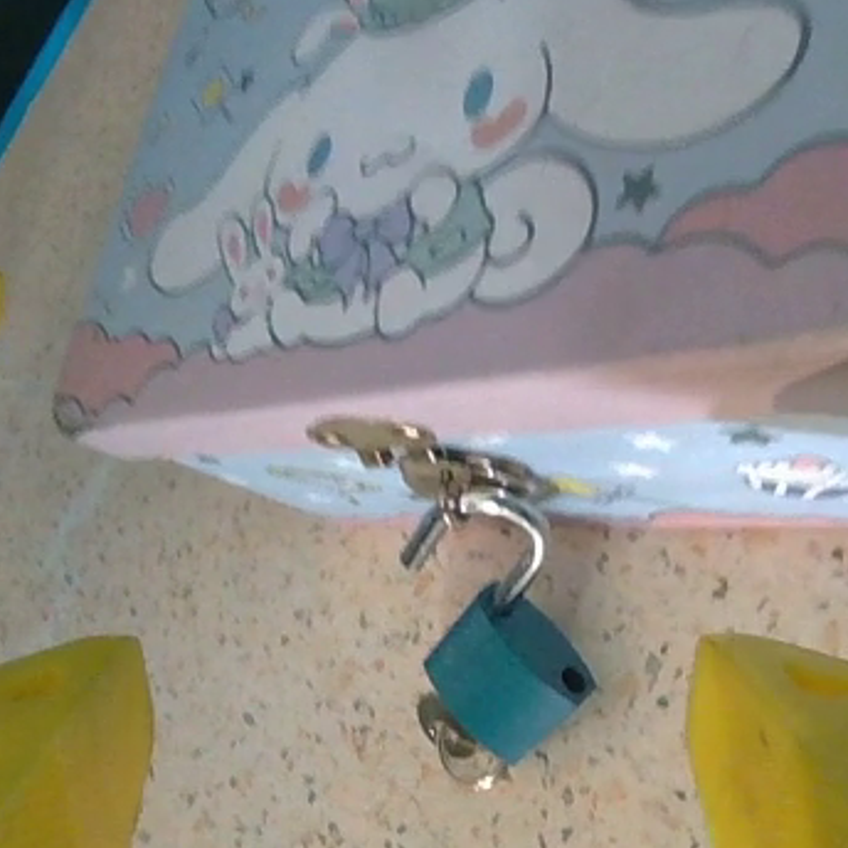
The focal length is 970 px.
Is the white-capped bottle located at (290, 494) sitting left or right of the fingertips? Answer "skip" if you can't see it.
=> skip
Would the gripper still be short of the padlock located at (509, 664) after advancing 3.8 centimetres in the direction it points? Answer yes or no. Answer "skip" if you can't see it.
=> yes
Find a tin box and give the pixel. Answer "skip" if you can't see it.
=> (671, 70)
